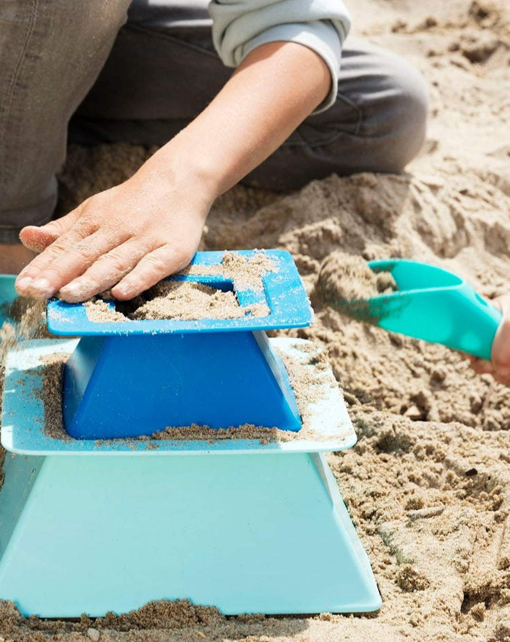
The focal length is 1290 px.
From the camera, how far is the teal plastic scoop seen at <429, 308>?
Close to 815 mm.
